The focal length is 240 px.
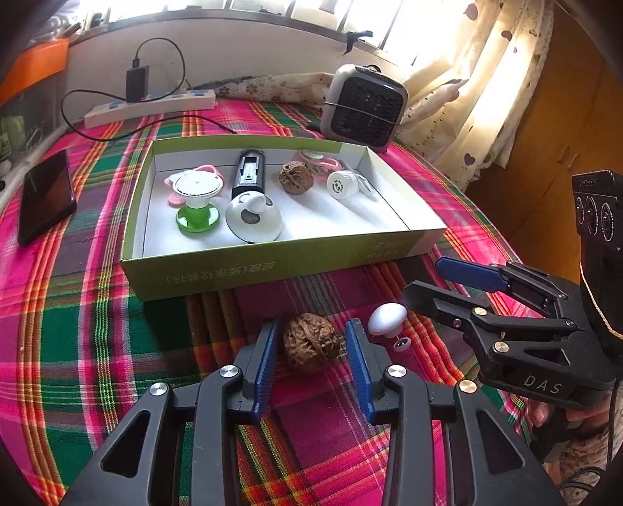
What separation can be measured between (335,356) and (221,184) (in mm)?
125

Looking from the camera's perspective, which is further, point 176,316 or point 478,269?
point 478,269

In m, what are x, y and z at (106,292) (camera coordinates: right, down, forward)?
(-0.125, 0.017, 0.106)

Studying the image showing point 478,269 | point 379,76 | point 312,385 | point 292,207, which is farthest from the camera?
point 379,76

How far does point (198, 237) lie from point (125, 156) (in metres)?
0.176

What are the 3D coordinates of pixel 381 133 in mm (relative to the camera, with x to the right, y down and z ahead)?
(106, -200, 315)

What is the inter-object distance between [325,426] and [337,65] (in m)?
0.677

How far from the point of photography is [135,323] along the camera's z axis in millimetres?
104

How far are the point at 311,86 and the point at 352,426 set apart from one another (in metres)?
0.560

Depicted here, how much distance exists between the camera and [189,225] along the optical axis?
0.486 ft

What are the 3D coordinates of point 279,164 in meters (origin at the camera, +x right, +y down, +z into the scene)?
(-0.034, -0.107, 0.237)

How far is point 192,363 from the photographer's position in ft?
0.340

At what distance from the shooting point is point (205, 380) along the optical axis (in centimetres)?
7.0

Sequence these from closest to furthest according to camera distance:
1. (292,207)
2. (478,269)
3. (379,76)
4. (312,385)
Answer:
(312,385)
(478,269)
(292,207)
(379,76)

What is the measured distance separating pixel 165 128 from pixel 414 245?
0.345m

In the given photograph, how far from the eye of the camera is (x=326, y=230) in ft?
0.631

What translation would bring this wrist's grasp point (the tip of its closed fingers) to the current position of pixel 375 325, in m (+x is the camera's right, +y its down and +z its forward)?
(0.037, 0.000, 0.001)

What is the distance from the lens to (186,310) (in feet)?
0.394

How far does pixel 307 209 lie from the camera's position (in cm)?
20.4

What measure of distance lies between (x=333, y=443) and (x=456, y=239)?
26.8cm

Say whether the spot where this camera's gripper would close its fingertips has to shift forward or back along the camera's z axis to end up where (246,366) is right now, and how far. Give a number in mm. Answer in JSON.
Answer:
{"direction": "back", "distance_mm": 48}

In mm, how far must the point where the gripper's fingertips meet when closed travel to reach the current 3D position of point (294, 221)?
91

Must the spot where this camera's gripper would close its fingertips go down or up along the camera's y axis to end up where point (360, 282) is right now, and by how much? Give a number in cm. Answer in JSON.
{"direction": "up", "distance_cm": 2.2}

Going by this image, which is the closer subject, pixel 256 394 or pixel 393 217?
pixel 256 394

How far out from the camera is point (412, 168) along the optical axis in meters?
0.378

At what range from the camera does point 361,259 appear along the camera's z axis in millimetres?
167

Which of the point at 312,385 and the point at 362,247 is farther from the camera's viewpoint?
the point at 362,247
